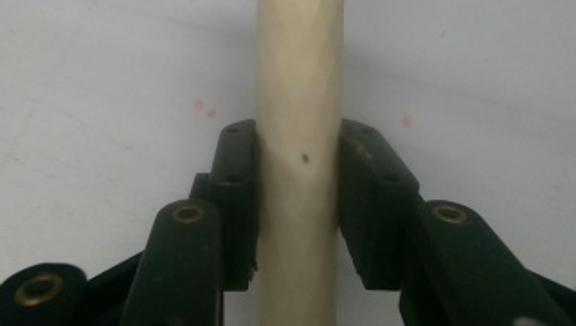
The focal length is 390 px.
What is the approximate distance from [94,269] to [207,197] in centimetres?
7.3

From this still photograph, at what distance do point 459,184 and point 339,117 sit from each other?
0.065 meters

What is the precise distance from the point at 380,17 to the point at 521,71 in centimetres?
5.6

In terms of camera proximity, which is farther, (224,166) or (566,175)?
(566,175)

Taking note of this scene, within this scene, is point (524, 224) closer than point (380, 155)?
No

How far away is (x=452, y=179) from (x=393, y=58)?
0.163 feet

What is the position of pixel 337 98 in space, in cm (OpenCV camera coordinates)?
(1.2, -1.5, 9.3)

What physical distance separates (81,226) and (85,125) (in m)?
0.037

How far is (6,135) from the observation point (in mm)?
139

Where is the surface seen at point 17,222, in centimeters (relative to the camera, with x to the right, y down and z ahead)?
(-9.4, 2.1, 13.0)

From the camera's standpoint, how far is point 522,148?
0.461ft

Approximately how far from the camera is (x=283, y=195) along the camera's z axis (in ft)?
0.298

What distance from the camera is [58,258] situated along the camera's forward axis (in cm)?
12.7

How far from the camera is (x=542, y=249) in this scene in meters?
0.131

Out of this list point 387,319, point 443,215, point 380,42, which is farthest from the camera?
point 380,42

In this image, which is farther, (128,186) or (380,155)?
(128,186)

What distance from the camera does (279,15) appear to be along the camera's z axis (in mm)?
88

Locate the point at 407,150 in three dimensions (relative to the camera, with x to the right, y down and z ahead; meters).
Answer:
(0.042, -0.005, 0.139)

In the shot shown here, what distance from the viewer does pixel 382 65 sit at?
149mm

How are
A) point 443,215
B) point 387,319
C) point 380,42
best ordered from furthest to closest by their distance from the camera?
point 380,42, point 387,319, point 443,215

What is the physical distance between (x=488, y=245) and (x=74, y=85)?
0.480ft

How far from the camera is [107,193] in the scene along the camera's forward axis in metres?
0.134

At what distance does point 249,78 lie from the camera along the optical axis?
0.482 feet
